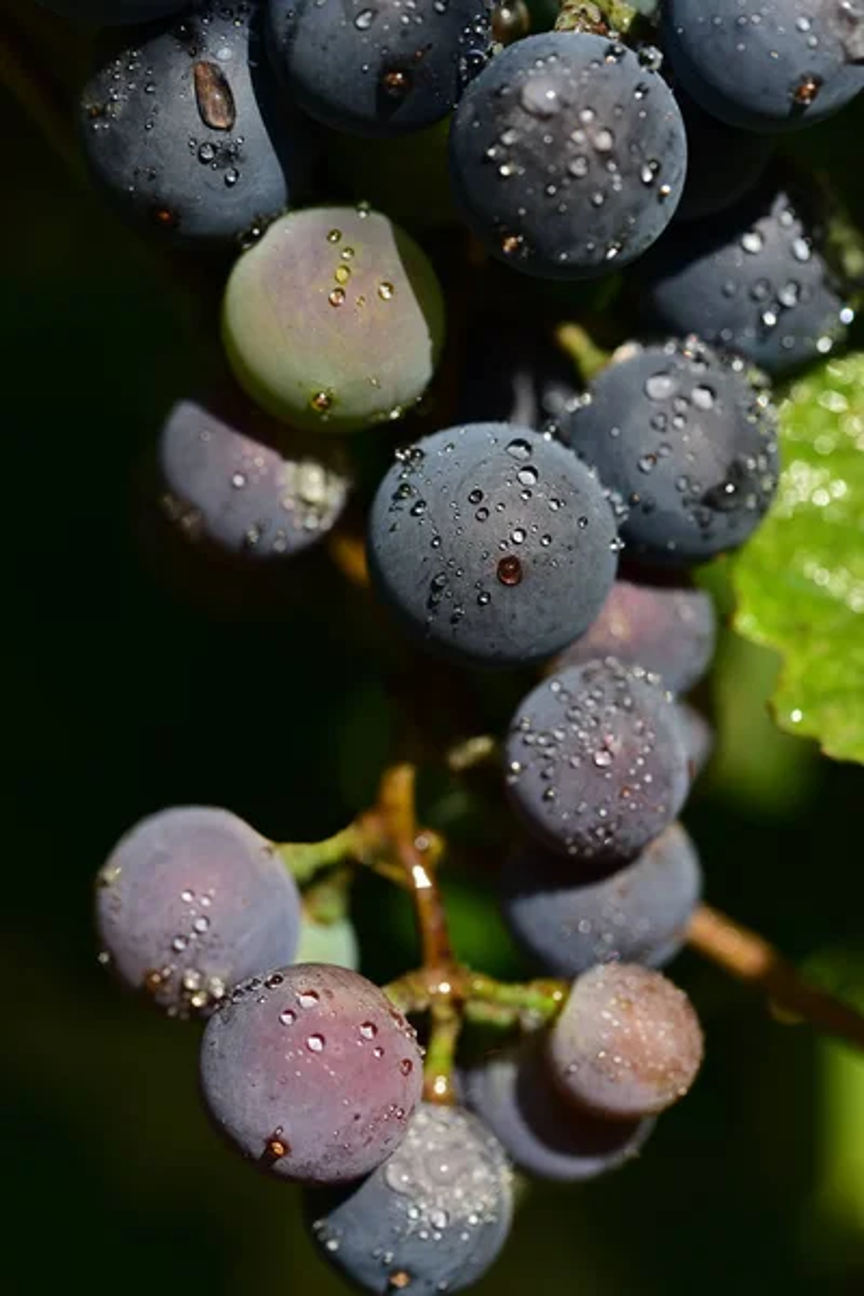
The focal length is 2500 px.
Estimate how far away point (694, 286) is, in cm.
15.2
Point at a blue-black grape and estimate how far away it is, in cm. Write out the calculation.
Location: (491, 543)
Opposite edges: (385, 476), (599, 610)
Apparent size = sqrt((599 - 385)**2 + (610 - 476)**2) = 252 px
Actual size ~ 1.4 cm
Distance = focal length * actual size / apparent size = 2500 * 1.4 / 252 = 13.9 cm
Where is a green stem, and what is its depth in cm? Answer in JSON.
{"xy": [441, 1050], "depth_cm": 14.9}
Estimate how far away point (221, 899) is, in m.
0.148
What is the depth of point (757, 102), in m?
0.138
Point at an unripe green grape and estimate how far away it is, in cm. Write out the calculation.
Location: (333, 320)
Opposite edges: (322, 208), (344, 430)
Apparent size = sqrt((344 - 322)**2 + (430 - 208)**2) = 223 px
Actual size ~ 1.3 cm
Distance = focal length * actual size / apparent size = 2500 * 1.3 / 223 = 14.6 cm
